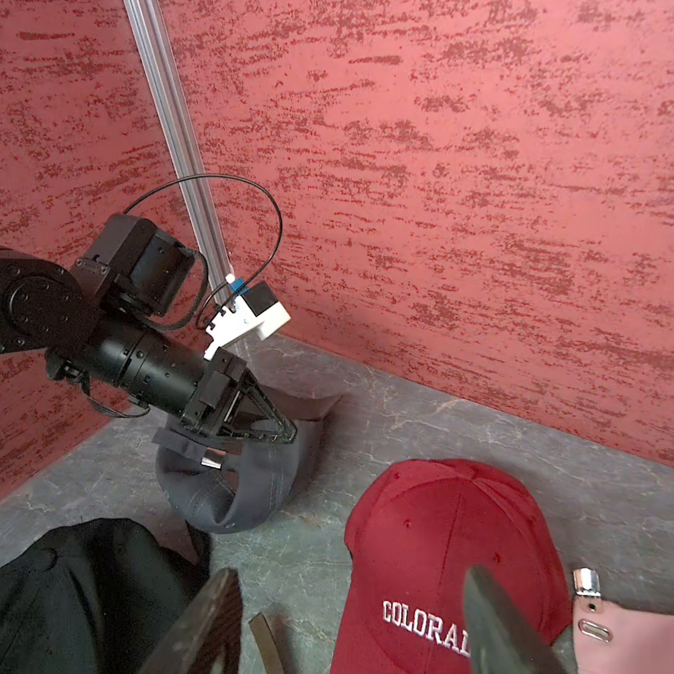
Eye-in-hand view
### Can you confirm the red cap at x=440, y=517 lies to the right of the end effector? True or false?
true

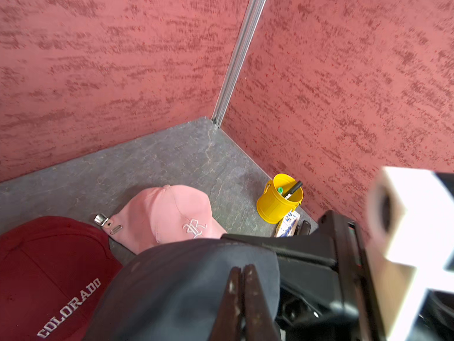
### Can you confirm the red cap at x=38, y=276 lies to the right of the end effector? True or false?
false

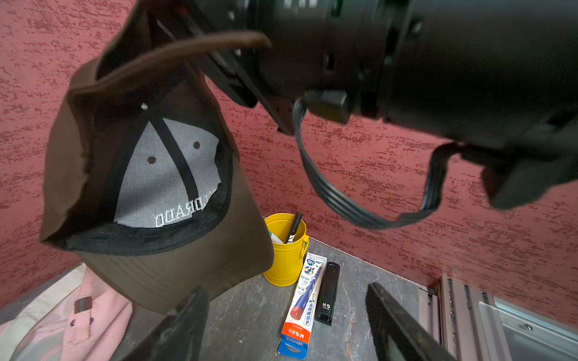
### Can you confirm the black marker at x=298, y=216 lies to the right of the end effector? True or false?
true

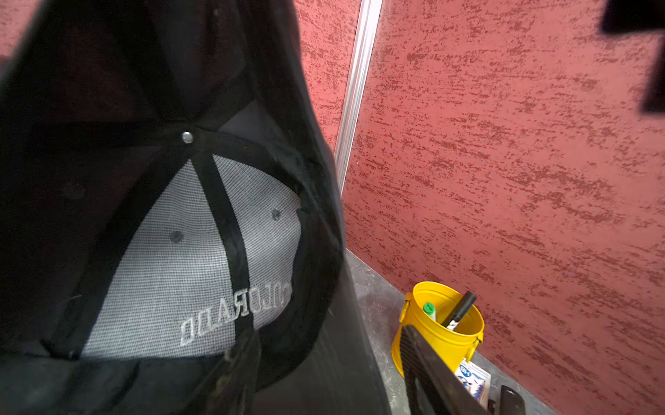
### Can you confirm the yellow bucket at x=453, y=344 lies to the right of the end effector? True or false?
true

